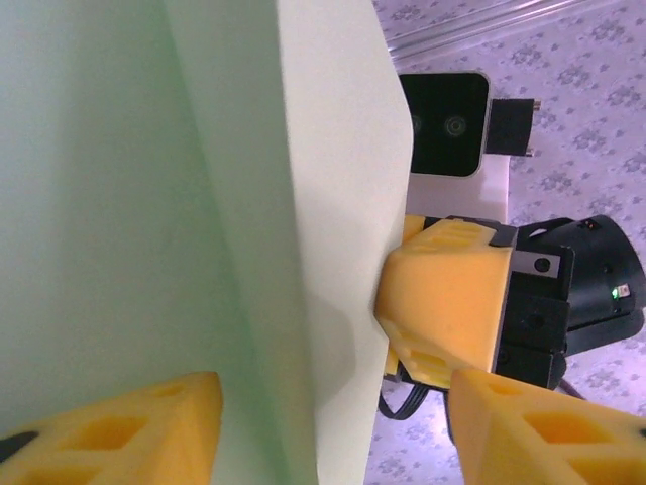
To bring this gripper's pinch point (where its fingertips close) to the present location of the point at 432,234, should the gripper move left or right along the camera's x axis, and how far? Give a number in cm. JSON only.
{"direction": "right", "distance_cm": 3.0}

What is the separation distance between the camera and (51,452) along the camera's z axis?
0.193 feet

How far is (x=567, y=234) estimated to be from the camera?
0.699 ft

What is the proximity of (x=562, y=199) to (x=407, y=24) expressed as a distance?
0.39 meters

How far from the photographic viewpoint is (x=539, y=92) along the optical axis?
0.67 metres

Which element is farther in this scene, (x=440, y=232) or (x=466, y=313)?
(x=440, y=232)

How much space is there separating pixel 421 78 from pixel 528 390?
0.13 m

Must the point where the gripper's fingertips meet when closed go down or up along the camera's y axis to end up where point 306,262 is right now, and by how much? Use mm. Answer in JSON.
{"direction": "up", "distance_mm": 31}

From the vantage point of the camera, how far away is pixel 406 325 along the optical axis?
0.09 metres

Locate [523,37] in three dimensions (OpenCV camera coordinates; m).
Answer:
(0.339, -0.355, 0.679)

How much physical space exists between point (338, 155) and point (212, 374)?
2.19 inches

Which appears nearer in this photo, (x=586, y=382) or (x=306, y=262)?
(x=306, y=262)

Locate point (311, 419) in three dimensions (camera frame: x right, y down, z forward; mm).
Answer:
(-4, 43, 96)

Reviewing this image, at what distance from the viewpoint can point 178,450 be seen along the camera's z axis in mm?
70

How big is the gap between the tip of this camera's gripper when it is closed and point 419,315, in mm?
27

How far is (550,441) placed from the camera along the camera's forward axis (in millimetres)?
70

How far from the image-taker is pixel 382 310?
0.315 ft

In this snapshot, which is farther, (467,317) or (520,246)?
(520,246)

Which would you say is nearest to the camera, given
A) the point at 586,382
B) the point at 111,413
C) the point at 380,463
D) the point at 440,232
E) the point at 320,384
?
the point at 111,413

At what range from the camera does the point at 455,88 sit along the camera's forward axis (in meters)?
0.16

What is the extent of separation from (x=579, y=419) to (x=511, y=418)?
0.01 m

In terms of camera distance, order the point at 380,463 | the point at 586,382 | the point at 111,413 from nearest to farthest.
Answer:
the point at 111,413 → the point at 586,382 → the point at 380,463

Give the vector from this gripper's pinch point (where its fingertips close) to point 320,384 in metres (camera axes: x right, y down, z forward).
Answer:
(-0.003, -0.001, 0.001)

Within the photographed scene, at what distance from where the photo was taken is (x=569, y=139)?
0.65 metres

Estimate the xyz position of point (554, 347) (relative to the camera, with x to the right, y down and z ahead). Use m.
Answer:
(0.084, 0.038, 0.145)

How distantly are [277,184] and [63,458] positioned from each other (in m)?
0.06
